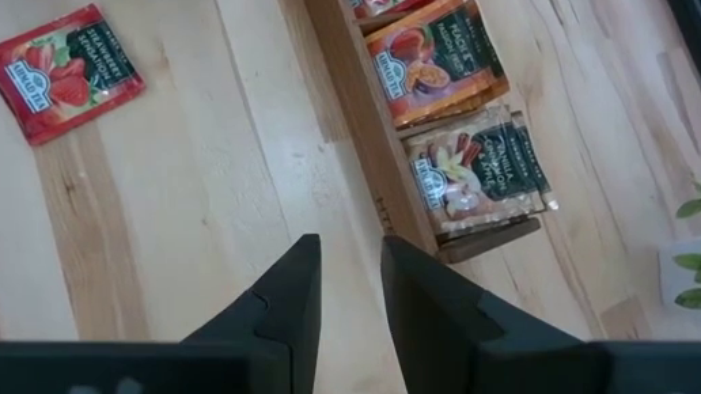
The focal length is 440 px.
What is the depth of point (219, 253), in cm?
27.6
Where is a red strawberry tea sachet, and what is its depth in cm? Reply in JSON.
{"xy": [61, 74], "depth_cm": 26.6}
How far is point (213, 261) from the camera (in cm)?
27.4
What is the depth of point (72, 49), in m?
0.271
